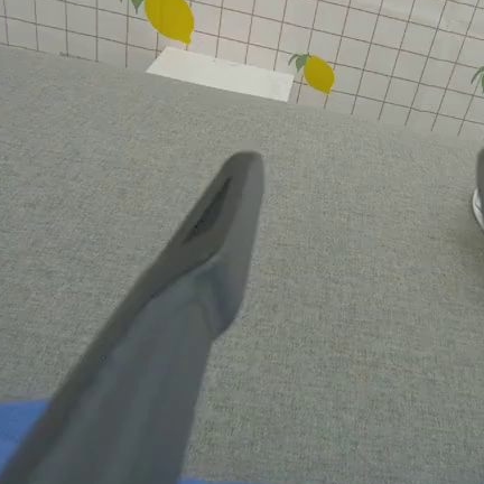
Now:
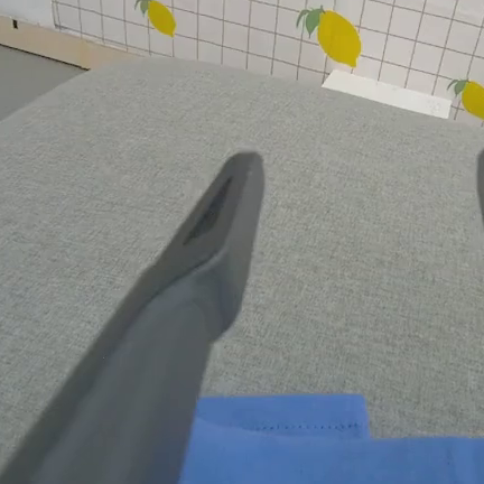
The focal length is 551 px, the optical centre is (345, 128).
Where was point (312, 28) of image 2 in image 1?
[138, 2]
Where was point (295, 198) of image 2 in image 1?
[50, 199]
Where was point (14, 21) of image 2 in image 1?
out of view
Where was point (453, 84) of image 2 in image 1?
[294, 59]
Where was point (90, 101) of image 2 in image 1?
out of view
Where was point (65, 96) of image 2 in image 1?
out of view
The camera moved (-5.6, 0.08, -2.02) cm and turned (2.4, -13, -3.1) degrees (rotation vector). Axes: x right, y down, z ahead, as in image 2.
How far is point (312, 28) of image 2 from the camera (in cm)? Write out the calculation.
Same point in image 1: (138, 2)
Lens distortion: small
Corrected for the turn = (138, 2) rotated by (-2.4, 13, 3.1) degrees = (279, 25)
Parallax in x = 279 - 312 = -33 px
Pixels from centre = 279 - 345 = -66 px
Depth = (focal length * move right - pixels from centre * move ahead) / parallax = (551 * (-5.6) - (-66) * (-2.02)) / (-33) = (-3085.6 - 133.32) / (-33) = -3218.92 / (-33) = 97.5 cm
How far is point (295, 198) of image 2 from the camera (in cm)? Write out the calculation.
Same point in image 1: (50, 199)
Lens distortion: small
Corrected for the turn = (50, 199) rotated by (-2.4, 13, 3.1) degrees = (191, 204)
Parallax in x = 191 - 295 = -104 px
Pixels from centre = 191 - 345 = -154 px
Depth = (focal length * move right - pixels from centre * move ahead) / parallax = (551 * (-5.6) - (-154) * (-2.02)) / (-104) = (-3085.6 - 311.08) / (-104) = -3396.68 / (-104) = 32.7 cm
